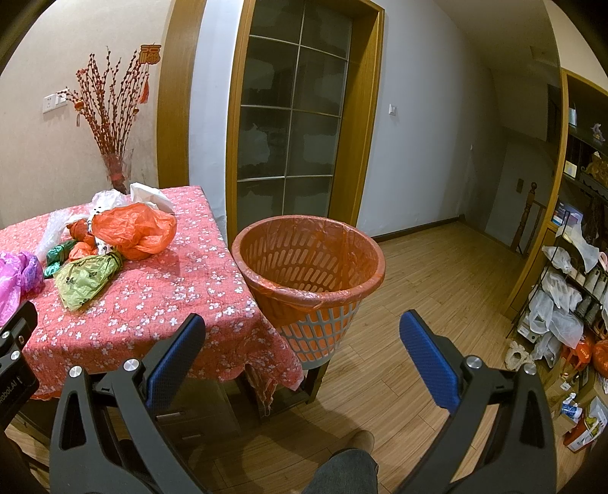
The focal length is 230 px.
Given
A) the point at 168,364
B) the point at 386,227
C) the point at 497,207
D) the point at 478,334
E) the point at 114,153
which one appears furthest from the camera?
the point at 497,207

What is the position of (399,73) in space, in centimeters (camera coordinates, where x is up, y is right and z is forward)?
(141.0, 78.4, 138.5)

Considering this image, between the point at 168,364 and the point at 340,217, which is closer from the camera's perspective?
the point at 168,364

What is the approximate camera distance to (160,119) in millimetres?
821

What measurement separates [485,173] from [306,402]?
451.4 centimetres

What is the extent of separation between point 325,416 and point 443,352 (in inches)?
37.75

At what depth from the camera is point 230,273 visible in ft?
1.030

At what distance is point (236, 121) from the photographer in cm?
103.1

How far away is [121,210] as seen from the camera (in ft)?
0.958

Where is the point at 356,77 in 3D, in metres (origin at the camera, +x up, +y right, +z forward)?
(1.285, 0.406, 1.401)

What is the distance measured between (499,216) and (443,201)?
178.6 cm

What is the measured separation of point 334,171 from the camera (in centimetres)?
186.0

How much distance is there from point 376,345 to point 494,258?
2.342 m

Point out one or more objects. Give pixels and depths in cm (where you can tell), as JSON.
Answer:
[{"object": "glass door", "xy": [293, 125]}, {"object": "orange bag", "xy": [308, 266], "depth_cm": 59.2}]

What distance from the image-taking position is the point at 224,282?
294mm

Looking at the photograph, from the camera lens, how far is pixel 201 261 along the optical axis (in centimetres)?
32.9

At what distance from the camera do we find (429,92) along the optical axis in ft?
5.368

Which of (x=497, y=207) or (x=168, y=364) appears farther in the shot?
(x=497, y=207)
